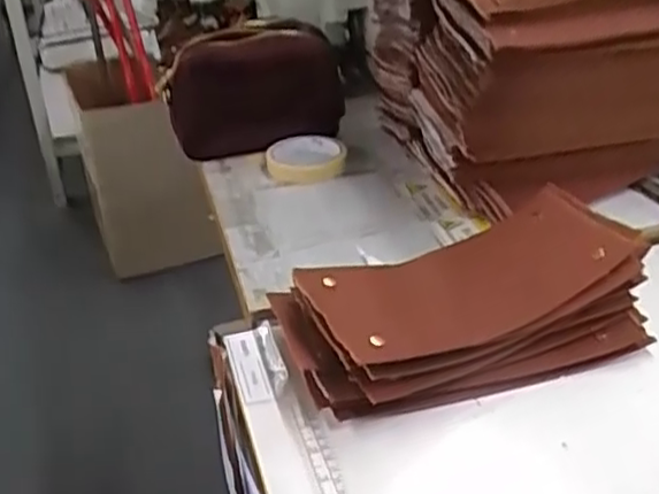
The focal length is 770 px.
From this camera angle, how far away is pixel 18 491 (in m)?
1.46

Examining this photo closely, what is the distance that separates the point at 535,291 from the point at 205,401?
1.14m

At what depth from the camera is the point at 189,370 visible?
1658 millimetres

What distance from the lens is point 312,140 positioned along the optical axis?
86.7cm

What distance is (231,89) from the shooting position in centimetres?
82.3

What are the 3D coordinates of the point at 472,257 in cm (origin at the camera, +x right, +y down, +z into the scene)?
(11.2, 0.9, 61.0)

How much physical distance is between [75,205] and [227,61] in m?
1.45

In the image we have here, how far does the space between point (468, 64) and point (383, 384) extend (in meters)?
0.31

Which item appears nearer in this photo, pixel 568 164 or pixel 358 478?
pixel 358 478

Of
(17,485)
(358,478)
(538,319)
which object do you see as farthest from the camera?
(17,485)

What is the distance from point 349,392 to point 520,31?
32.8 centimetres

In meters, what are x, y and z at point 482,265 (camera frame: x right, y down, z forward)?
(0.117, 0.015, 0.595)

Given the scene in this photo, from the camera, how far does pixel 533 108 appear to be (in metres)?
0.68

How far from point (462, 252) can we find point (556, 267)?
7.7cm

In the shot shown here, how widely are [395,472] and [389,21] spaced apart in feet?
1.60

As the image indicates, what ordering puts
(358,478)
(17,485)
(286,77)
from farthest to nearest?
(17,485)
(286,77)
(358,478)

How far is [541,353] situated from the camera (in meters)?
0.57

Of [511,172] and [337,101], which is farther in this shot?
[337,101]

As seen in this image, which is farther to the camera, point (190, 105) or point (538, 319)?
point (190, 105)

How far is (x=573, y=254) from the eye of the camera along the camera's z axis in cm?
58.4

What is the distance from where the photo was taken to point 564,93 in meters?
0.68

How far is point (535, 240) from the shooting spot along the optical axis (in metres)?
0.60

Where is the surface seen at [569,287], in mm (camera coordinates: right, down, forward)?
(177, 30, 574)
